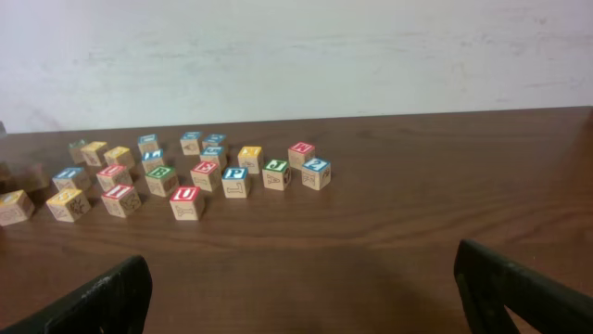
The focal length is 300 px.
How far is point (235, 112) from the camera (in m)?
0.622
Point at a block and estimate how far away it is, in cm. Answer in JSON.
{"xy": [69, 205], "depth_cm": 37.5}
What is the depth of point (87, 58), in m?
0.572
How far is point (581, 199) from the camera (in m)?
0.361
